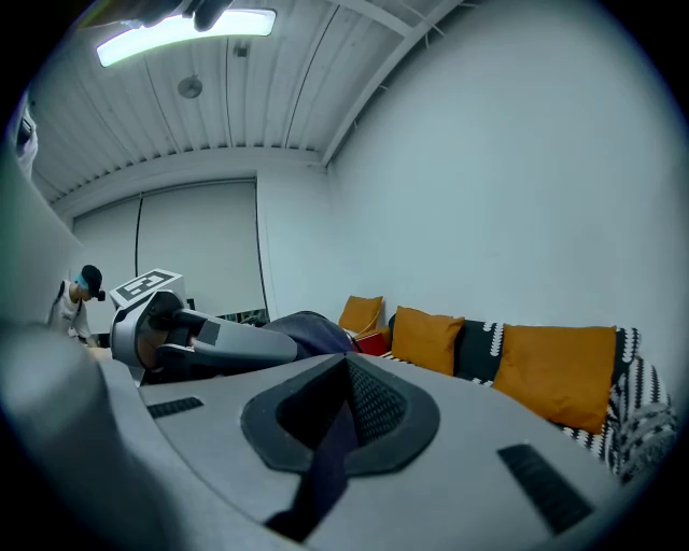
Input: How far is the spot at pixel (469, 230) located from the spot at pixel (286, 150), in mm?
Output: In the real scene, the spot at pixel (469, 230) and the spot at pixel (286, 150) are separated by 2453 mm, point to point.
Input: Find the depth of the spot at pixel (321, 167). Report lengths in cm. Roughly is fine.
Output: The z-distance from the camera to the spot at pixel (321, 167) is 223 cm.
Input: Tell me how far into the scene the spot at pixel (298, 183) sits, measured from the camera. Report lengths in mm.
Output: Relative to the camera, the spot at pixel (298, 183) sits at a depth of 2069 mm.
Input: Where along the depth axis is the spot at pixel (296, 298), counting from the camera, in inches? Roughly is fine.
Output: The spot at pixel (296, 298) has a depth from the camera of 75 in.
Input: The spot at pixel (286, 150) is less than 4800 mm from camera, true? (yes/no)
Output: yes
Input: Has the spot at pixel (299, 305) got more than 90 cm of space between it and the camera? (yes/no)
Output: yes
